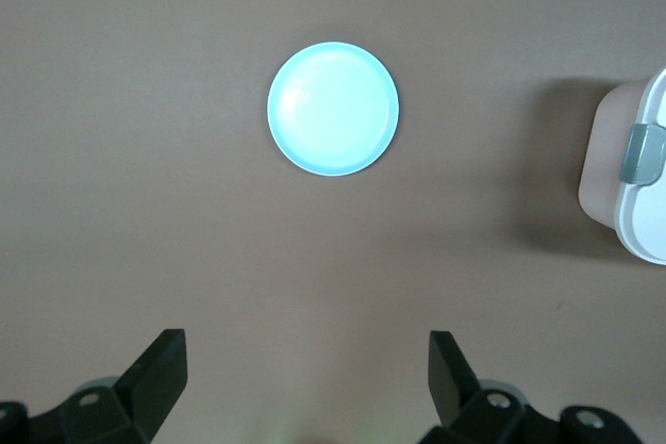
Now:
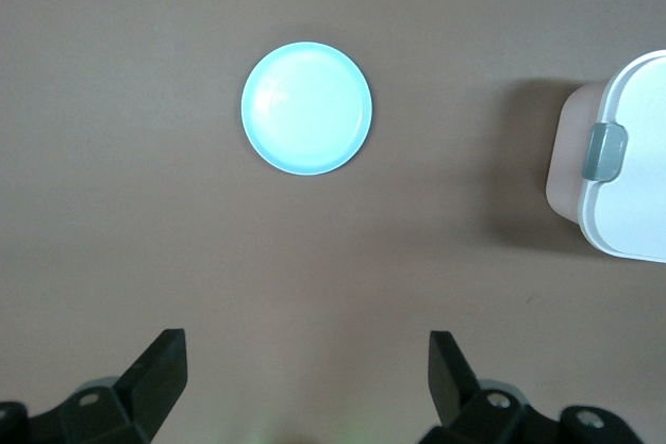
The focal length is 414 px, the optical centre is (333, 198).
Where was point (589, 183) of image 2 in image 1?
[627, 187]
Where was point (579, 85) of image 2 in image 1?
[615, 85]
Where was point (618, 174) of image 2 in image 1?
[659, 177]
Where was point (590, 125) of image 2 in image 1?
[629, 126]
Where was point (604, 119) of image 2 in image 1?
[645, 120]
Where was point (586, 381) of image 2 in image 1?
[620, 393]
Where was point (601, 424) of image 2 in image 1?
on the gripper
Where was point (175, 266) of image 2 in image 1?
[200, 265]
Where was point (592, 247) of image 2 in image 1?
[629, 253]
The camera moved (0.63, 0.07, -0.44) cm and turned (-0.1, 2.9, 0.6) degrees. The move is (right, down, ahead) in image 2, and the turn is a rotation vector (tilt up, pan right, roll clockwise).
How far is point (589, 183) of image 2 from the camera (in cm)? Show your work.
In image 1: (627, 187)
Lens distortion: small
Corrected for the turn = (627, 187) rotated by (0.1, -2.9, -0.6) degrees = (596, 184)
Disparity in x = 596 − 589 = 7 px, too small to triangulate
Depth ≈ 47.4 cm
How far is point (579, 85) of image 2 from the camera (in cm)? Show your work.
In image 1: (615, 85)
Lens distortion: small
Corrected for the turn = (615, 85) rotated by (0.1, -2.9, -0.6) degrees = (584, 85)
Disparity in x = 584 − 579 = 5 px, too small to triangulate
Depth ≈ 60.0 cm
